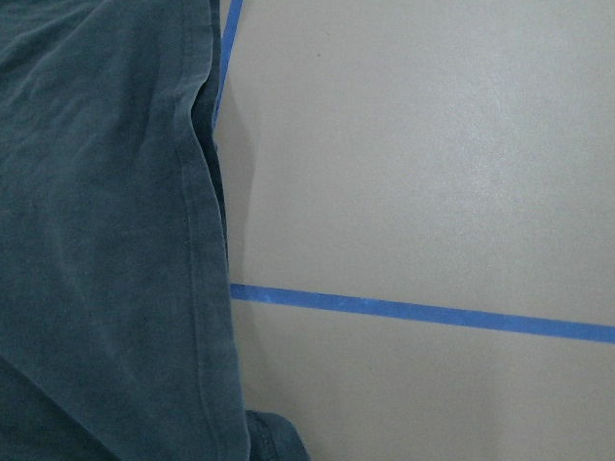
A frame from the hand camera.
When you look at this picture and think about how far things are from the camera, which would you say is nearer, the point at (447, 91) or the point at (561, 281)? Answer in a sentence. Comparing the point at (447, 91) and the point at (561, 281), the smaller distance from the camera belongs to the point at (561, 281).
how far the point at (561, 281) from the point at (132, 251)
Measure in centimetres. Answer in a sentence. The distance of the point at (561, 281) from the point at (132, 251) is about 27.2 cm.
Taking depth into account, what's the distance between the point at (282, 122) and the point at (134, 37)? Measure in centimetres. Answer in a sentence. distance from the point at (282, 122) to the point at (134, 37) is roughly 14.4 cm
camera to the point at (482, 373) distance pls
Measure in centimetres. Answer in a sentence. In this image, the depth of the point at (482, 373) is roughly 25.9 cm.
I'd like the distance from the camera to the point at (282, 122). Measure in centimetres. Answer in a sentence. The point at (282, 122) has a depth from the camera of 32.8 cm.
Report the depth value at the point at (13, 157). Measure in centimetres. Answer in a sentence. From the look of it, the point at (13, 157) is 32.3 cm from the camera.
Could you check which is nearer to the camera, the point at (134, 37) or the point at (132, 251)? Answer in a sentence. Measured from the camera, the closer of the point at (134, 37) and the point at (132, 251) is the point at (132, 251).
